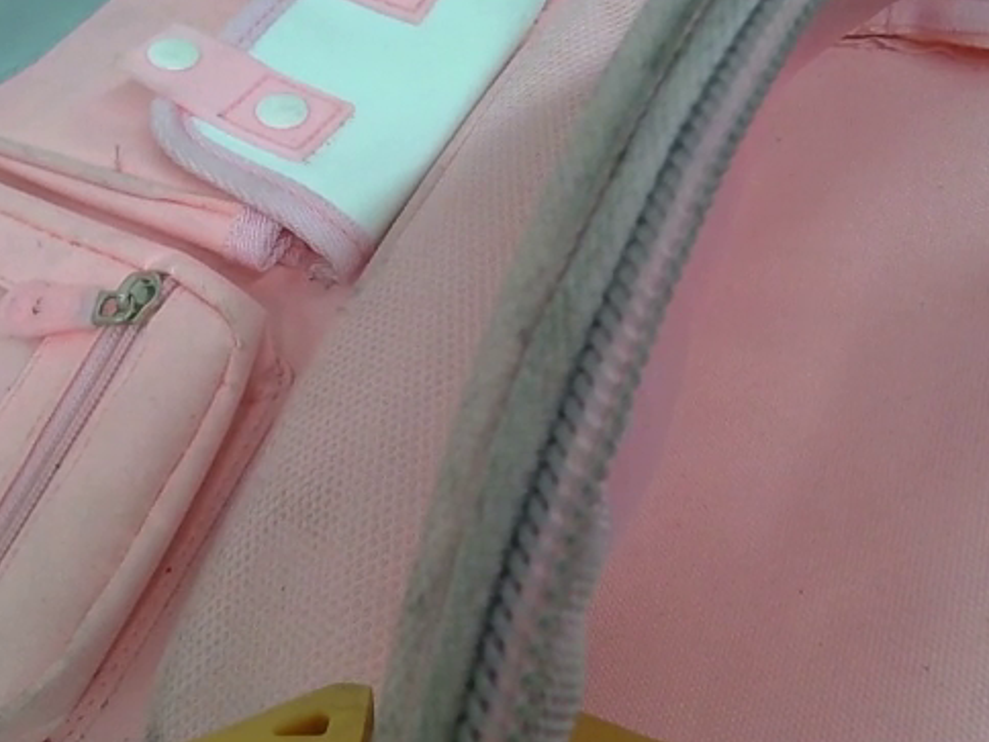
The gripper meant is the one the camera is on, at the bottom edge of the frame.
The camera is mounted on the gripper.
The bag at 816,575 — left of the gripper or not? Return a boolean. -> false
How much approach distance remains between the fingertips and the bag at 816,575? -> About 43mm along the axis.
